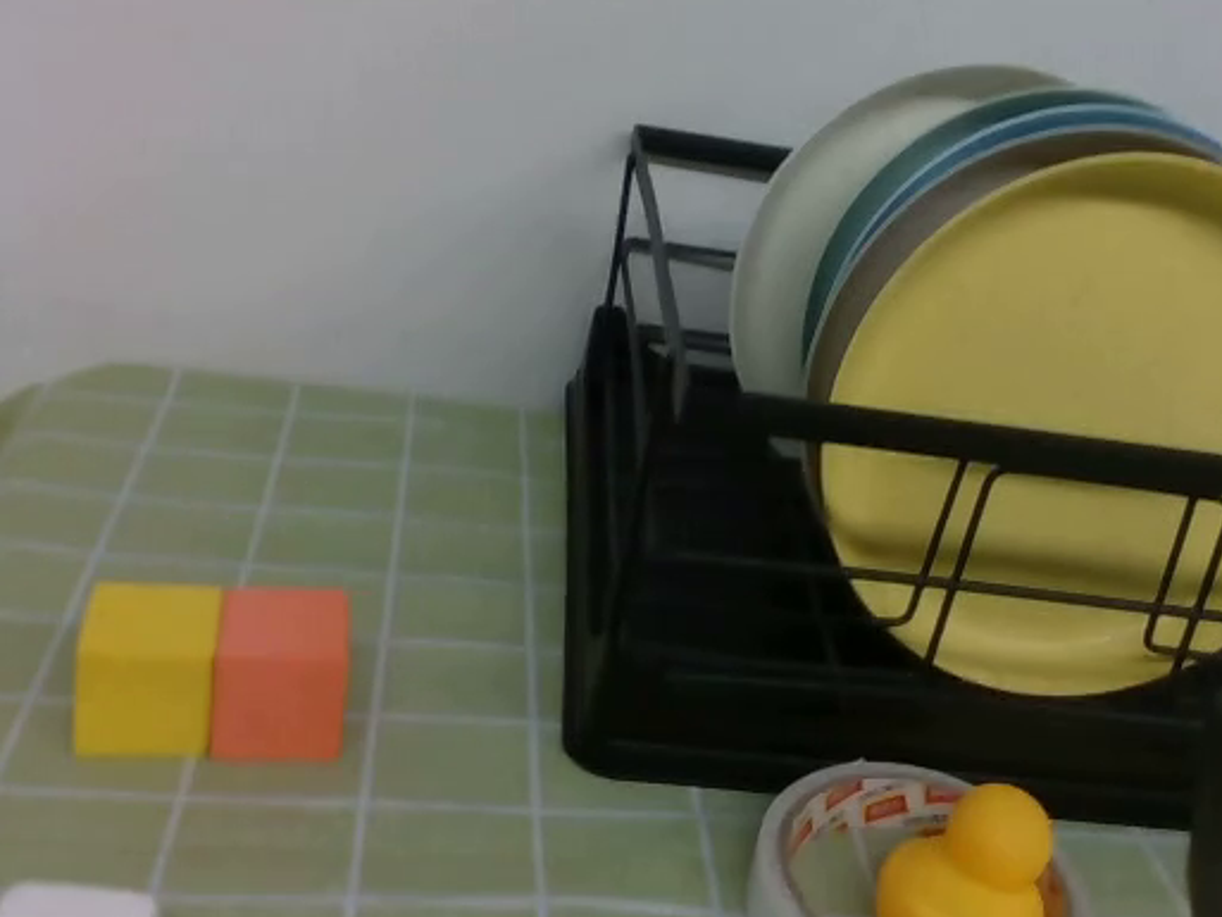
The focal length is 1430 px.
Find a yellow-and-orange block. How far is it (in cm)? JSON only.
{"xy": [186, 668], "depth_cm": 41.6}
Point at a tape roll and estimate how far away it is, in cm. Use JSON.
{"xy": [853, 799], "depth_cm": 44.9}
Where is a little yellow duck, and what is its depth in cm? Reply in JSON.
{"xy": [956, 903], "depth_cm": 39.8}
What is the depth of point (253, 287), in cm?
65.7
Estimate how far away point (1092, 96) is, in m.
0.507
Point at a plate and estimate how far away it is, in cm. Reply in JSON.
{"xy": [1146, 298], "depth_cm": 51.1}
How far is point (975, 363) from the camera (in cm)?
51.2
